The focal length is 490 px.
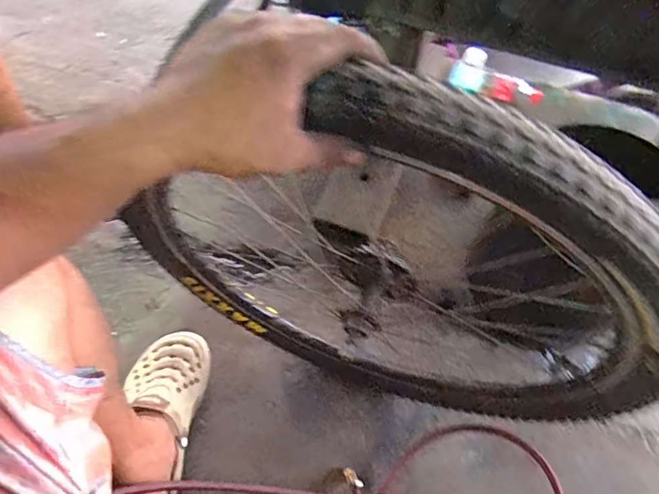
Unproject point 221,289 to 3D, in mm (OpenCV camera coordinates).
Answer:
(-164, 65, 760)

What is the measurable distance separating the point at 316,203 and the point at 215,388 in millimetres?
389

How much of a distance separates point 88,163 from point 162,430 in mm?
522

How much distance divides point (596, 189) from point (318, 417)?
2.189 feet

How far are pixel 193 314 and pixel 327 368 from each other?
10.68 inches

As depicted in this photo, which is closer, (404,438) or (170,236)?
(170,236)

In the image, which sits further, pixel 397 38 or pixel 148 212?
pixel 397 38

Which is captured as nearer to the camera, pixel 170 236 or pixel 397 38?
pixel 170 236

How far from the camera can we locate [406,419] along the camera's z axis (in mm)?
824

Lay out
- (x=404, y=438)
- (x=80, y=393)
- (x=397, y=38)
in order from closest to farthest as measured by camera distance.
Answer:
(x=80, y=393) → (x=397, y=38) → (x=404, y=438)

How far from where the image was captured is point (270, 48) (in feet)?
0.976

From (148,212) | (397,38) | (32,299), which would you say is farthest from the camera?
(397,38)

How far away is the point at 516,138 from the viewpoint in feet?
0.976

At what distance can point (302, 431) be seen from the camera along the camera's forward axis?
2.802ft

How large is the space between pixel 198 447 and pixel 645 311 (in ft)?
2.357

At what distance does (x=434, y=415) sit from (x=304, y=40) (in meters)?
0.675

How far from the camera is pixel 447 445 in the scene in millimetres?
787

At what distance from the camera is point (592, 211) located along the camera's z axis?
1.024 ft

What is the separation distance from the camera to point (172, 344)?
0.849m

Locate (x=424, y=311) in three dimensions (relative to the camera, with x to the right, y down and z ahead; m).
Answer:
(0.181, 0.123, 0.939)

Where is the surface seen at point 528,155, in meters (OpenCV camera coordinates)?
(0.122, -0.056, 0.298)

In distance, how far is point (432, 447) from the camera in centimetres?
79.1

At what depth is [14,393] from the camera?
447 millimetres
